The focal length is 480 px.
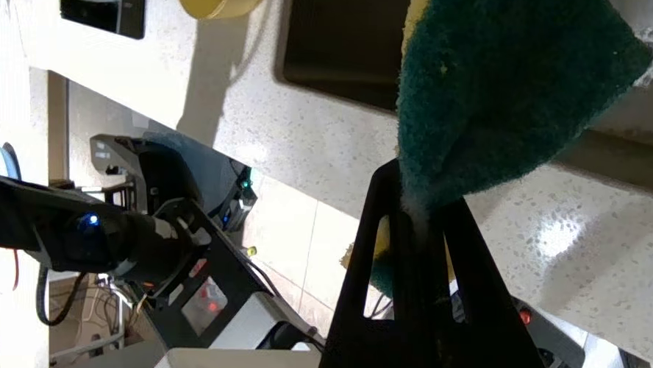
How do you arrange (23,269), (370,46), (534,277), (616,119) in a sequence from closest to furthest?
(534,277), (616,119), (370,46), (23,269)

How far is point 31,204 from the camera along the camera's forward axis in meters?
0.491

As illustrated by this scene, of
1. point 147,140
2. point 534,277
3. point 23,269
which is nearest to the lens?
point 534,277

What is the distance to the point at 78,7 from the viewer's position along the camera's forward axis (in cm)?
80.9

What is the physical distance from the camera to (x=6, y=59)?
1.106 m

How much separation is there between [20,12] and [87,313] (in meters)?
2.491

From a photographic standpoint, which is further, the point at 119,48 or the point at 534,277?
the point at 119,48

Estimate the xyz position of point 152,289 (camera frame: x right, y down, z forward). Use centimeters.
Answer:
(-23.1, 14.2, 64.6)

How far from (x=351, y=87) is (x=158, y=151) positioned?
1826 millimetres

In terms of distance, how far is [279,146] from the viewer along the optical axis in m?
0.497

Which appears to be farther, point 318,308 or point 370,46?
point 318,308

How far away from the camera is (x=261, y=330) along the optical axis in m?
0.552

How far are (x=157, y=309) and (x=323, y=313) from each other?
110.8 centimetres

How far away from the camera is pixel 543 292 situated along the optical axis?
0.317 metres

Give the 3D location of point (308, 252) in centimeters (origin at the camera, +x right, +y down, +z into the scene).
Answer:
(-6.5, 25.0, 173.0)

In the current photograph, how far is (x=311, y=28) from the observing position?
1.739 ft

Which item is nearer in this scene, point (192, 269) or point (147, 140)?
point (192, 269)

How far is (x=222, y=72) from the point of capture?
0.553 metres

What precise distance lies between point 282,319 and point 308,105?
0.831ft

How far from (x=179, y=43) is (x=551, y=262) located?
49.9cm

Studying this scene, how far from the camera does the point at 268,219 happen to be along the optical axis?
1.866 m

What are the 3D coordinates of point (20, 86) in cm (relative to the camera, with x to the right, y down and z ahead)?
(-65.1, -20.7, 106.9)

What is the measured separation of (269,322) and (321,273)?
115.6 centimetres
